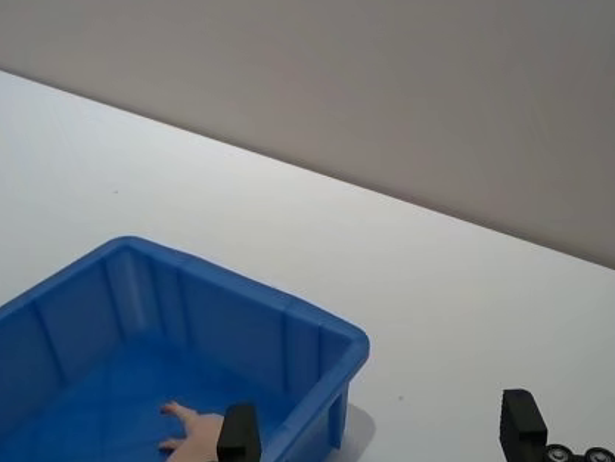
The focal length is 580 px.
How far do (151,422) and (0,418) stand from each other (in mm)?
76

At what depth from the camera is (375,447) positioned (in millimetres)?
317

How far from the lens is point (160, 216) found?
0.516m

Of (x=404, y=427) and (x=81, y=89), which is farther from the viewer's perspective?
(x=81, y=89)

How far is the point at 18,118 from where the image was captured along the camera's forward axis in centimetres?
67.4

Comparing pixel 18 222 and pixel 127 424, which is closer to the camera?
pixel 127 424

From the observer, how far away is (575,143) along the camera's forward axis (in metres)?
0.429

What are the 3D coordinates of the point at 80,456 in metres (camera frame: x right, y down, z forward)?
(-0.120, 0.120, 0.311)

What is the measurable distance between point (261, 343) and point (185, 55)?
0.389m

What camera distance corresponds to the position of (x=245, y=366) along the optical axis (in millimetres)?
347

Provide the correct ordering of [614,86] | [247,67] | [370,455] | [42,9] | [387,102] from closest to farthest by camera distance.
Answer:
[370,455]
[614,86]
[387,102]
[247,67]
[42,9]

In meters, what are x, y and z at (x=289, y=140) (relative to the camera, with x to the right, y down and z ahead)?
(-0.016, -0.089, 0.592)

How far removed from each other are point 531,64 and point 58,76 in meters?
0.572

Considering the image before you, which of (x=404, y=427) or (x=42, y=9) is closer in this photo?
(x=404, y=427)

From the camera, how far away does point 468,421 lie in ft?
1.086

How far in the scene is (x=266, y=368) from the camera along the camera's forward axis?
1.106 feet

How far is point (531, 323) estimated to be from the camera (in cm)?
39.9

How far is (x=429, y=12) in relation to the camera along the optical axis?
1.482 ft

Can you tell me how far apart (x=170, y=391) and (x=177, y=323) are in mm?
42

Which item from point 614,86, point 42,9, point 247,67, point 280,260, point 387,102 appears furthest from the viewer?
point 42,9

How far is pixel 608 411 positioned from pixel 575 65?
0.240 metres

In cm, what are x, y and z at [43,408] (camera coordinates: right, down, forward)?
(-14.9, 10.1, 33.6)

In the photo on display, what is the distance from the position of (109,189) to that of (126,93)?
187 millimetres
